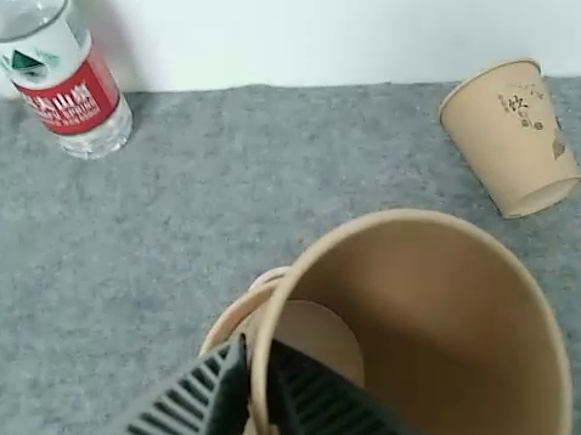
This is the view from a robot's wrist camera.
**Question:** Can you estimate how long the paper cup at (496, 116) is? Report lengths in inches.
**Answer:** about 3.9 inches

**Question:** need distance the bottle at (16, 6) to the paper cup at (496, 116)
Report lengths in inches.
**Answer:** about 12.3 inches

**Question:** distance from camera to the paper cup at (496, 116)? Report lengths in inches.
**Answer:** about 14.2 inches

